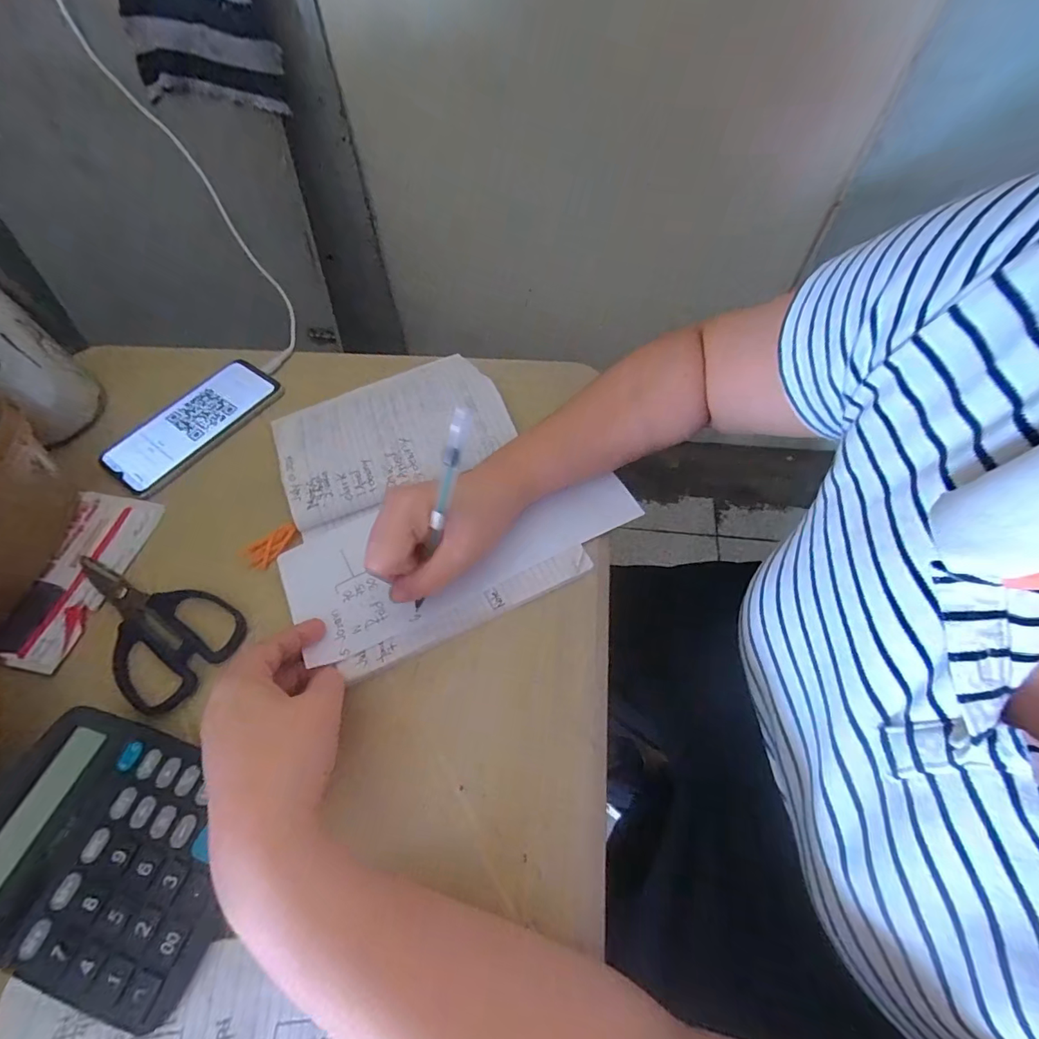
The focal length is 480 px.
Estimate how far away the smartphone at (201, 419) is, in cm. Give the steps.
Opposite edges: (117, 480), (265, 373)
True size across the view ≈ 17.3 cm
Size in pixels = sqrt((265 - 117)^2 + (480 - 373)^2) = 183 px
Distance = focal length * true size / size in pixels = 480 * 17.3 / 183 = 45.4 cm
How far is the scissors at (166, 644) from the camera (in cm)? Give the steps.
Opposite edges: (80, 560), (245, 638)
True size across the view ≈ 13.6 cm
Size in pixels = sqrt((245 - 80)^2 + (638 - 560)^2) = 183 px
Distance = focal length * true size / size in pixels = 480 * 13.6 / 183 = 35.7 cm
